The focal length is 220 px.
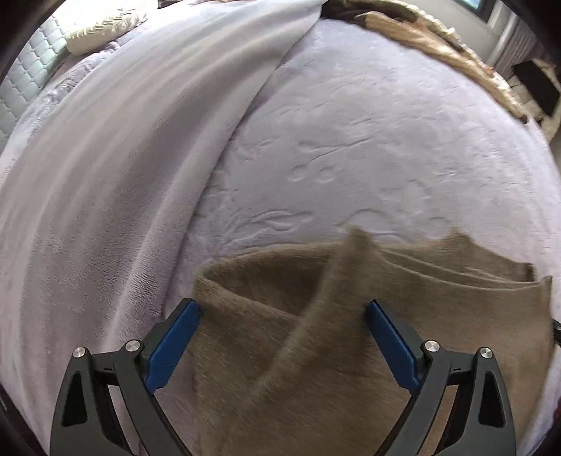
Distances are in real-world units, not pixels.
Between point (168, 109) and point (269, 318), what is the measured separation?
15.7 centimetres

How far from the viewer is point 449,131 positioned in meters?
0.151

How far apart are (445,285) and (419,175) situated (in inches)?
3.29

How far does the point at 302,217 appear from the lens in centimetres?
12.4

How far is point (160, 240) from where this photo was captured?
0.113 meters

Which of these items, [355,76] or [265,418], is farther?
[355,76]

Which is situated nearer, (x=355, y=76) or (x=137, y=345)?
(x=137, y=345)

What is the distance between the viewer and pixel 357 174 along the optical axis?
13.1 cm

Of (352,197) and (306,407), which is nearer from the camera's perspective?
(306,407)

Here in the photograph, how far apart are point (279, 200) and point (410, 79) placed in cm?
24.5

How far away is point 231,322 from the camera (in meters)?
0.105

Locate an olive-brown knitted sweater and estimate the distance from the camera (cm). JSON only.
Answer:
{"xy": [316, 368], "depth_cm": 9.7}

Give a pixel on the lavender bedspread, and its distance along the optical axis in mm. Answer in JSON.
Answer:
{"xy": [368, 141], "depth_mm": 140}

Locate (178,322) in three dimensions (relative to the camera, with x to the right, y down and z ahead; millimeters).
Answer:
(-46, 37, 86)

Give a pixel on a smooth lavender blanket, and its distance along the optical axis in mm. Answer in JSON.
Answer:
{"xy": [105, 175], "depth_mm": 112}

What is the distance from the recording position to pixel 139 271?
10.6cm

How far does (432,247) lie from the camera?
11.3cm

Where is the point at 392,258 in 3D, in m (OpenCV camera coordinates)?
(0.064, 0.009, 0.110)

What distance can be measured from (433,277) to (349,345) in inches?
2.53

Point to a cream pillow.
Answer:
[102,31]

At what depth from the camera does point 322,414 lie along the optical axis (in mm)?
88
